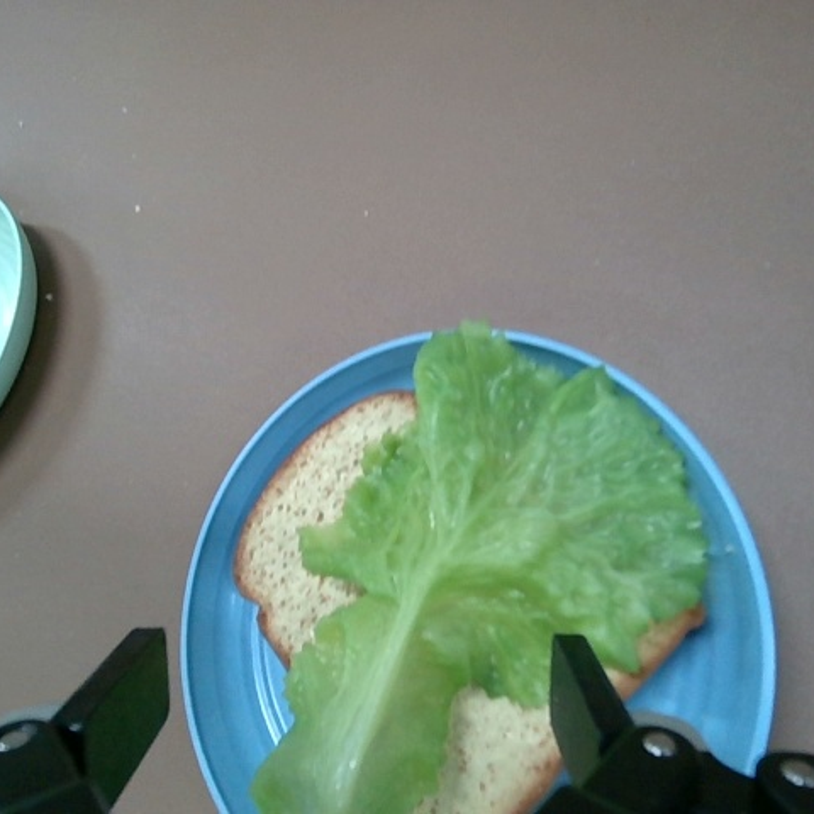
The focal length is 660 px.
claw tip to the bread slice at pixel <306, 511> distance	3.3 inches
